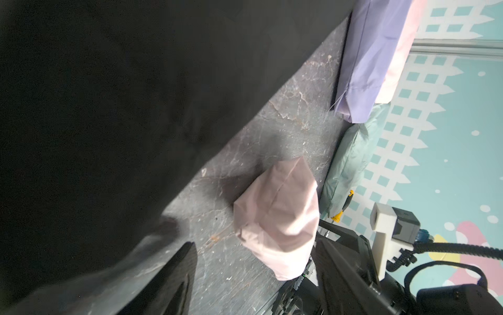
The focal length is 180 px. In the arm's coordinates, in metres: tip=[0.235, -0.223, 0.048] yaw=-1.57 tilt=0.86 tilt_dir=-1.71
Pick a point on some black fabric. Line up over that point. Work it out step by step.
Black fabric: pixel (133, 83)
Where the gripper would land: (212, 214)
Offset right in the image ≈ -0.019 m
Offset up in the image ≈ 0.081 m
Image right, in the arm's axes = (cos(yaw), sin(yaw)) = (cos(-1.57), sin(-1.57)) = (0.001, -1.000)
Image up, in the arm's axes = (-sin(yaw), cos(yaw)) = (1.000, 0.001)
Move = offset right × image right + offset up × image up = -0.019 × (0.001, -1.000) + 0.081 × (1.000, 0.001) = (0.081, 0.019) m
Target = tip + move = (0.235, -0.223) + (0.081, 0.019) = (0.316, -0.204) m
Distance to move = √(0.081² + 0.019²) = 0.083 m
Lined up before moving (within 0.02 m)? 0.083 ≥ 0.02, so no
